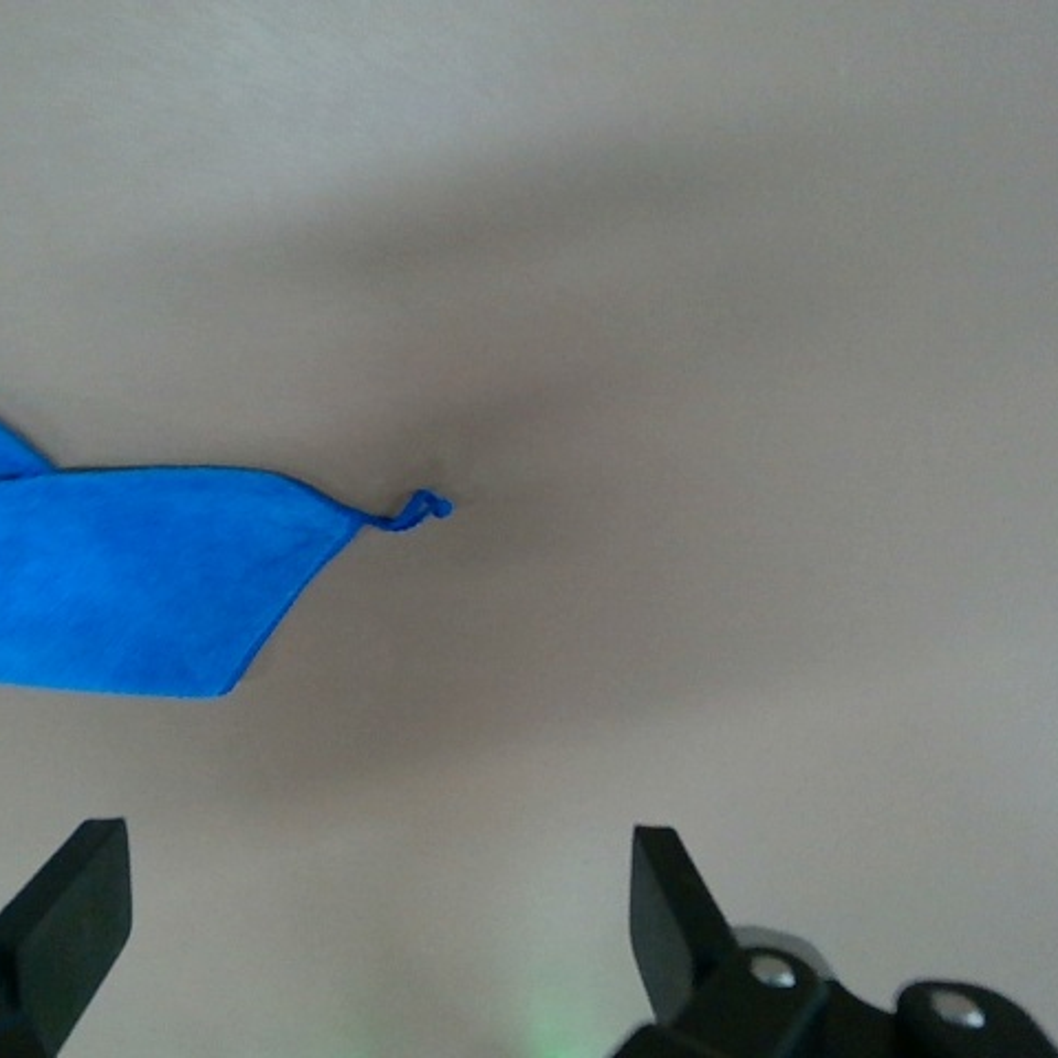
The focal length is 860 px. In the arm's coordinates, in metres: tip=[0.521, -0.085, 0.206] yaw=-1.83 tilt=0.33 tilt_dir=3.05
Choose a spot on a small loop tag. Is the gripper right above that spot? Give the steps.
Small loop tag: pixel (419, 510)
Where the gripper would land: (383, 460)
Offset right in the image ≈ 0.014 m
Offset up in the image ≈ -0.022 m
Image right, in the arm's axes = (cos(yaw), sin(yaw)) = (cos(-1.83), sin(-1.83)) = (-0.256, -0.967)
Image up, in the arm's axes = (-sin(yaw), cos(yaw)) = (0.967, -0.256)
Move = offset right × image right + offset up × image up = 0.014 × (-0.256, -0.967) + (-0.022) × (0.967, -0.256) = (-0.025, -0.008) m
Goal = tip + move = (0.521, -0.085) + (-0.025, -0.008) = (0.496, -0.093) m
Distance to move = √((-0.025)² + (-0.008)²) = 0.026 m
Lined up (within 0.02 m)? 0.026 ≥ 0.02, so no
